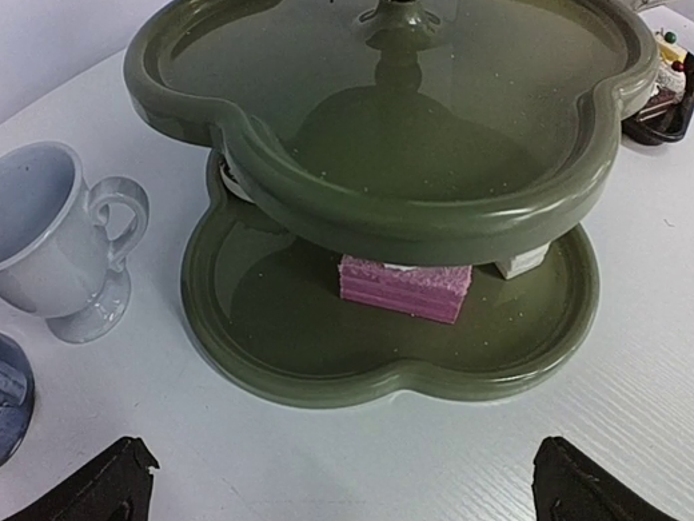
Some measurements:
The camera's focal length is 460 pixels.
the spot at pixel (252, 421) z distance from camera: 22.0 cm
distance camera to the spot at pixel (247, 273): 26.4 cm
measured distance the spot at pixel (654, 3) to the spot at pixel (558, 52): 25.3 cm
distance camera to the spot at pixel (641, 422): 20.9 cm
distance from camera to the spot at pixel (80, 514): 6.5 cm
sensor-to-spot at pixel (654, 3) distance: 29.1 cm
